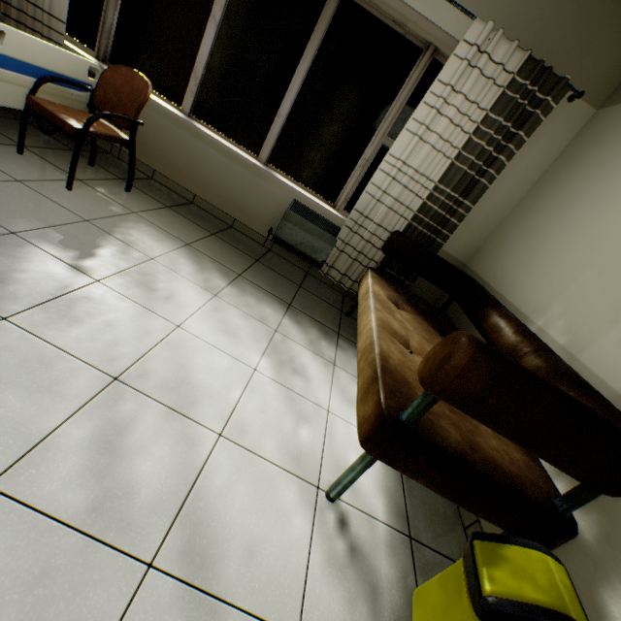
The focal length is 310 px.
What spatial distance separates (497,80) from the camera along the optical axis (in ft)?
8.48

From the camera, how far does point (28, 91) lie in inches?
87.2

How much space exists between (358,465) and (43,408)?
1.18m

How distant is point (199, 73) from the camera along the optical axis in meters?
3.11

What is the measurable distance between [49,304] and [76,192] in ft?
4.55

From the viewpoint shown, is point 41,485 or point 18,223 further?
point 18,223

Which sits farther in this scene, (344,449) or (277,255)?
(277,255)

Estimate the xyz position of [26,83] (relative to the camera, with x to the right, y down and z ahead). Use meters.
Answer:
(-1.98, -1.58, 2.17)

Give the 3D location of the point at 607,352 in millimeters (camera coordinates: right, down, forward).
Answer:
(1432, 203, 1495)

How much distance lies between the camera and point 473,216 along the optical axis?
10.3 ft

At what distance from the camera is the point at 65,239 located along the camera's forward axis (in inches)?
73.4

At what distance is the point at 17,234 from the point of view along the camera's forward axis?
5.55ft

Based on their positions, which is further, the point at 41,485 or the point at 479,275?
the point at 479,275

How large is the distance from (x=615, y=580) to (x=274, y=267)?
2.92 m

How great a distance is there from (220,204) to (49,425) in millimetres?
2876

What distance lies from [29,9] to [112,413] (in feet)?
13.0

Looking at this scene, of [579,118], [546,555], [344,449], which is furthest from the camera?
[579,118]

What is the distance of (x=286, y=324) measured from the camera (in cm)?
242

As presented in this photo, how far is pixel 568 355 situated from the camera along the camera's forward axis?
1.67 m

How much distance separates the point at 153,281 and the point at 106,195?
3.92ft

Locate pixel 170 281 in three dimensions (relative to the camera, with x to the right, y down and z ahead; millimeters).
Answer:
(-935, -191, 2070)

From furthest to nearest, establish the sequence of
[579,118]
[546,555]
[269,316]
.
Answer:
[579,118] > [269,316] > [546,555]

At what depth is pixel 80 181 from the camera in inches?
99.4
